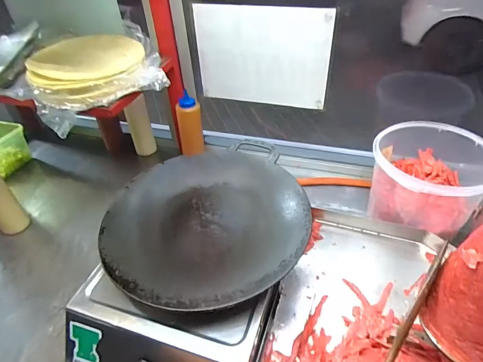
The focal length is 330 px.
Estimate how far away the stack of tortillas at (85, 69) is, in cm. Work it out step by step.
Endpoints: (29, 84), (144, 47)
True size ≈ 23.0 cm
Apparent size = √((144 − 29)² + (84 − 47)²) = 121 px
Depth = focal length × true size ÷ apparent size = 330 × 23.0 ÷ 121 = 62.7 cm
